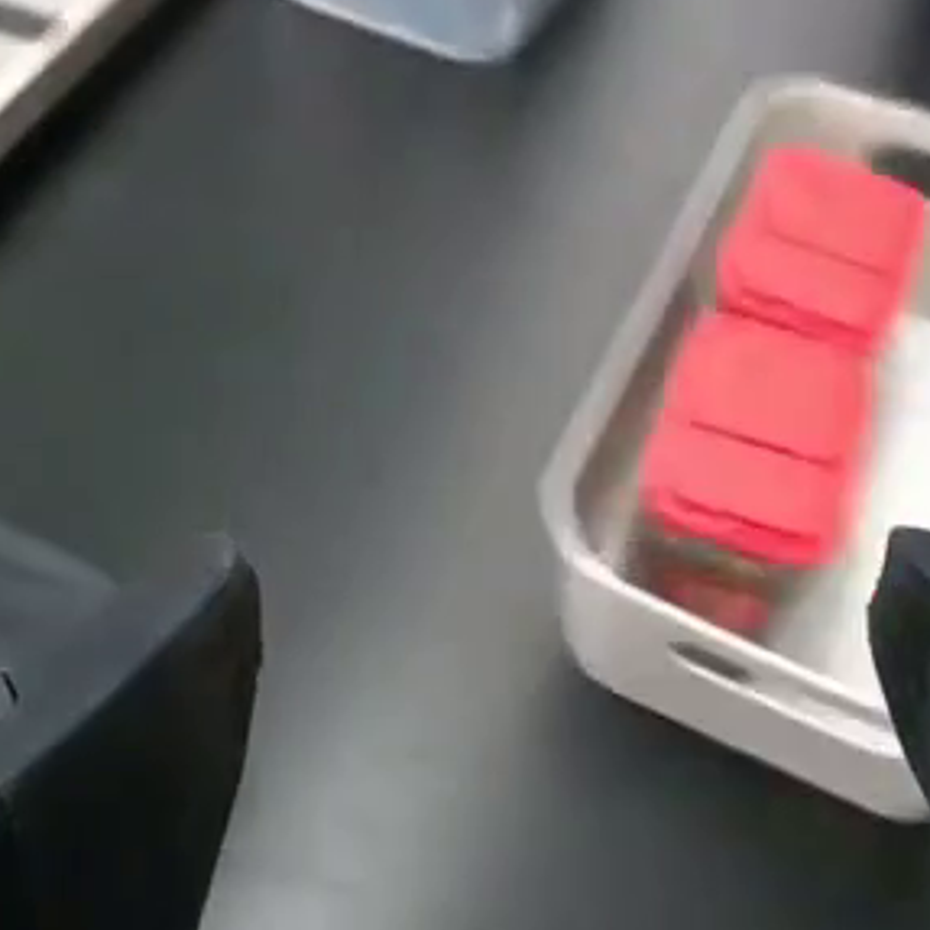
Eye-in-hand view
Operator: Estimate depth: the red blocky spice container located at column 827, row 234. (Unit: millimetres)
Robot: 296 mm.
Operator: Before I do anything, I need to know how wide the red blocky spice container located at column 827, row 234 is. (Unit: millimetres)
Robot: 50 mm.
